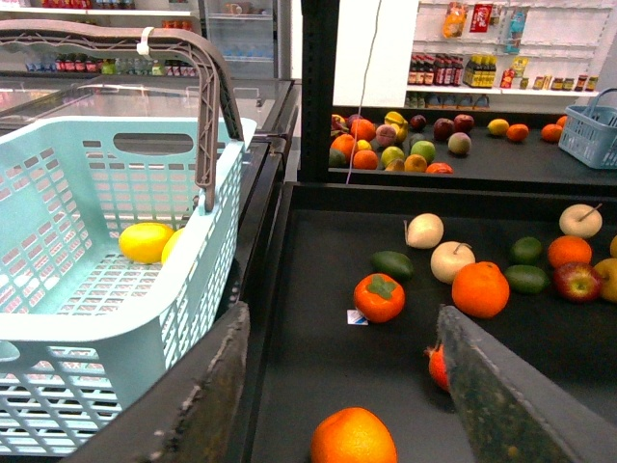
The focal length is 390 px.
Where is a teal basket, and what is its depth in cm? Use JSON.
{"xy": [94, 323], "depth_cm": 17.3}
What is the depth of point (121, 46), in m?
0.270
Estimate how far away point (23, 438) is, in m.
0.271
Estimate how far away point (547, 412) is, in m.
0.064
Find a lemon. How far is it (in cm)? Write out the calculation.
Position in the image: (142, 241)
Endpoints: (133, 260), (152, 222)
Size in pixels = √((152 - 133)² + (260 - 222)²) = 42 px
Actual size ≈ 5.6 cm
Depth = focal length · actual size / size in pixels = 390 · 5.6 / 42 = 52.0 cm
